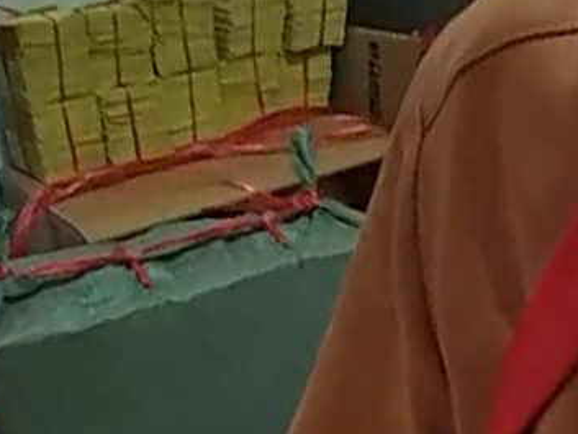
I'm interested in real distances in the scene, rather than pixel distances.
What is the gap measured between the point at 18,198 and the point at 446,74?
155.6 centimetres

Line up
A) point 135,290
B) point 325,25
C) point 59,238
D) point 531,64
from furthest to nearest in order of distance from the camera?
point 325,25 → point 59,238 → point 135,290 → point 531,64

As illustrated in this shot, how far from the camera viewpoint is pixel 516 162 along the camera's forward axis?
0.23 m

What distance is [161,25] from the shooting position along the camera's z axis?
1.92 m

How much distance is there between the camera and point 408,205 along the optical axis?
27.5cm

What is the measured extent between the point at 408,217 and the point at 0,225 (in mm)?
1116

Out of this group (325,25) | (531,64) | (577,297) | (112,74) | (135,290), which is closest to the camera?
(577,297)

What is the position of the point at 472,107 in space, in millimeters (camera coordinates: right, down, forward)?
(44, -27, 249)

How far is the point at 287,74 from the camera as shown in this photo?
2001mm

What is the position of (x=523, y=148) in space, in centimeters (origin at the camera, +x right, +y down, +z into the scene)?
(5.3, -1.6, 23.3)

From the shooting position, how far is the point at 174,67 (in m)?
1.89

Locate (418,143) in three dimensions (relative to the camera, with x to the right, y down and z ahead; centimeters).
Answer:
(3.4, -2.0, 27.2)

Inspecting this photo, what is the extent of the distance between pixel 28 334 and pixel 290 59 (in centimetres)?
101.9

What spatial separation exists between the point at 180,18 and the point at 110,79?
22.4cm

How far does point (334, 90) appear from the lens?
2.07m

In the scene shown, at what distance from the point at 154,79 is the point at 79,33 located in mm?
160

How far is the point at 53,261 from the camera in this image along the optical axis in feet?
4.38

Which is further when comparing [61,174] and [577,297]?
[61,174]

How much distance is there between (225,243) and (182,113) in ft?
1.91

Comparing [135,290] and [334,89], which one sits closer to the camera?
[135,290]

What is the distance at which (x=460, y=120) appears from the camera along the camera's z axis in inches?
9.95

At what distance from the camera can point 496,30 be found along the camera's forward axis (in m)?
0.25

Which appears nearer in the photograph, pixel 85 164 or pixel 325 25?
pixel 85 164
